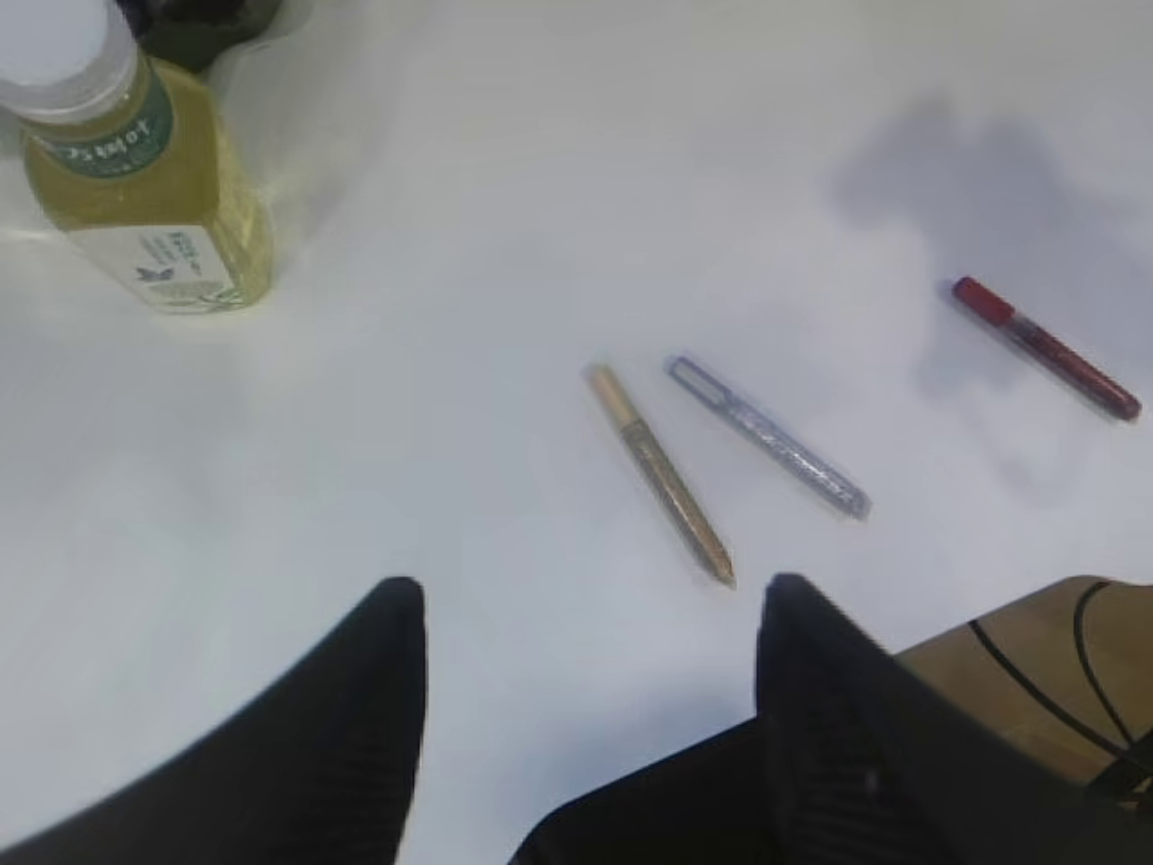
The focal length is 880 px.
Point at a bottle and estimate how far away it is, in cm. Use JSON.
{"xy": [130, 161], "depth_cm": 27.3}
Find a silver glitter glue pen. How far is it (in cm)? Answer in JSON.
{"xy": [743, 415], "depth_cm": 45.8}
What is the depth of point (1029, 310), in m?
0.506
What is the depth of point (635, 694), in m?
0.435
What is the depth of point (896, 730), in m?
0.081
